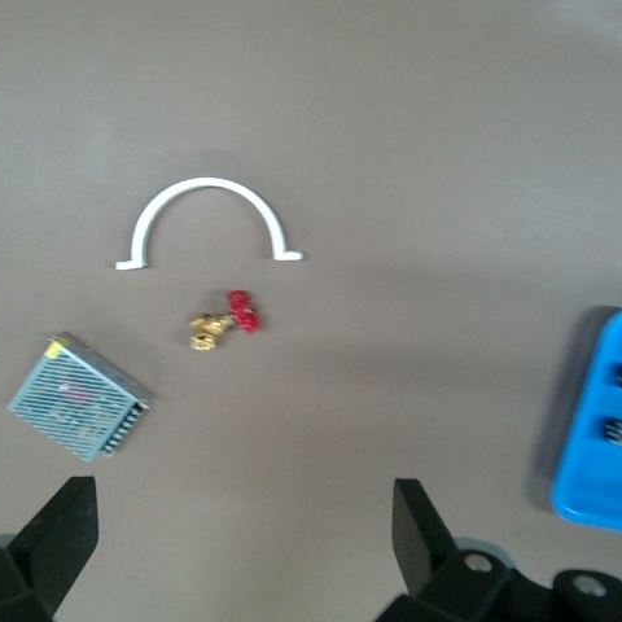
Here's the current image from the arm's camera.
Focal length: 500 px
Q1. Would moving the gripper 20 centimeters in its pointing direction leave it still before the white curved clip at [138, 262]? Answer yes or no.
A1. yes

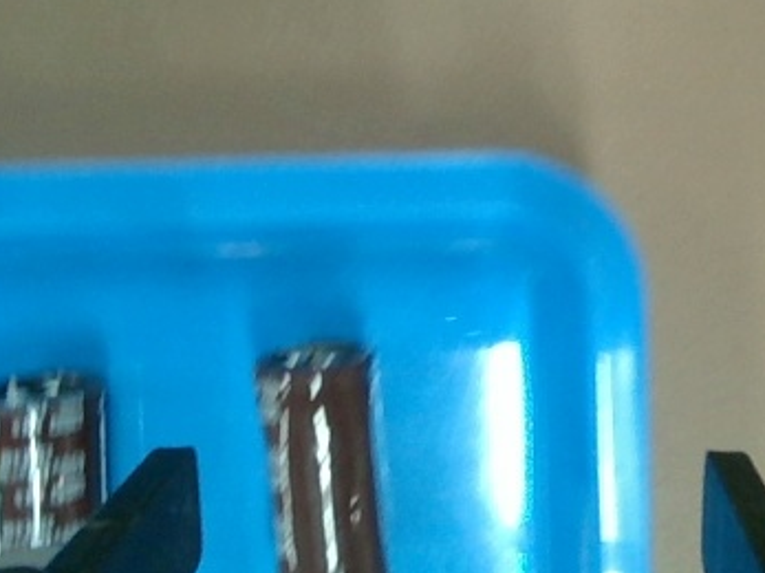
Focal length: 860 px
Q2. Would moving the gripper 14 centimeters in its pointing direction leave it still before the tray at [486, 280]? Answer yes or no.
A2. no

